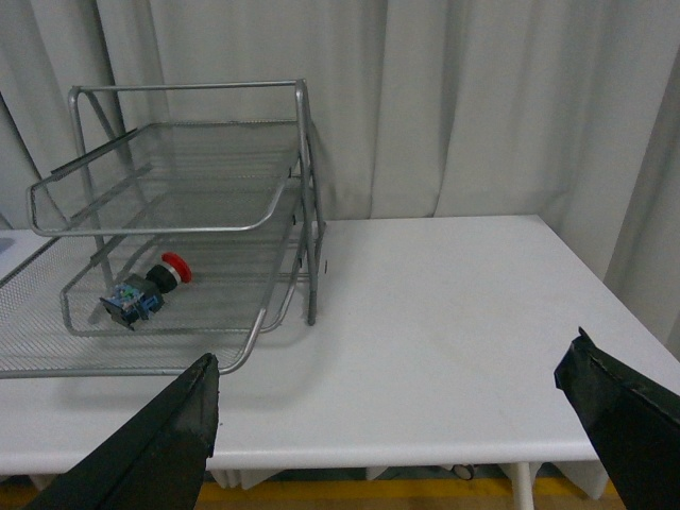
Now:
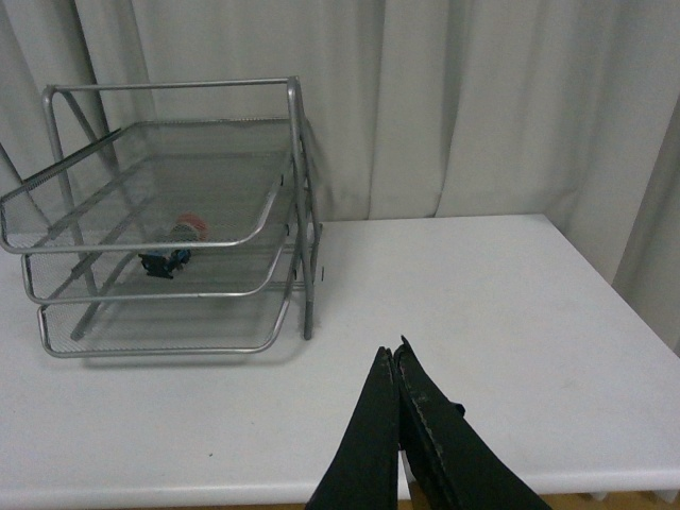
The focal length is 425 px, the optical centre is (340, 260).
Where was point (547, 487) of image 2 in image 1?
[533, 454]
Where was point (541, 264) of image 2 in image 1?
[534, 259]
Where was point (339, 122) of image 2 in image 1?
[343, 124]
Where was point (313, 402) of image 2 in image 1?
[316, 379]
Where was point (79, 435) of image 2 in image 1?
[97, 406]
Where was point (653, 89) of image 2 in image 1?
[639, 95]
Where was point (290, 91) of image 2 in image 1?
[298, 93]
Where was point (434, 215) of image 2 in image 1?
[432, 214]
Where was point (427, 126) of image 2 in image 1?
[426, 129]
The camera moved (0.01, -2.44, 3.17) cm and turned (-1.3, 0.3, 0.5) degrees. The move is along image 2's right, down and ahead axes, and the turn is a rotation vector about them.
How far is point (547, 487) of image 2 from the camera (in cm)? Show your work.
Match in image 1: (533, 454)
Lens distortion: small
Without the rotation = (533, 454) rotated by (1.3, -0.3, -0.5) degrees = (530, 440)
Parallax in y = 440 − 487 = -47 px
Pixels from centre = 440 − 260 = 180 px
Depth = (focal length × move down − pixels from centre × move ahead) ÷ parallax = (425 × (-2.44) − 180 × 3.17) ÷ (-47) = (-1037 − 570.6) ÷ (-47) = -1607.6 ÷ (-47) = 34.2 cm
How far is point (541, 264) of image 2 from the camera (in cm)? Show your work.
Match in image 1: (534, 259)
Lens distortion: small
Without the rotation = (534, 259) rotated by (1.3, -0.3, -0.5) degrees = (531, 248)
Parallax in y = 248 − 264 = -16 px
Pixels from centre = 248 − 260 = -12 px
Depth = (focal length × move down − pixels from centre × move ahead) ÷ parallax = (425 × (-2.44) − (-12) × 3.17) ÷ (-16) = (-1037 − (-38.04)) ÷ (-16) = -998.96 ÷ (-16) = 62.4 cm
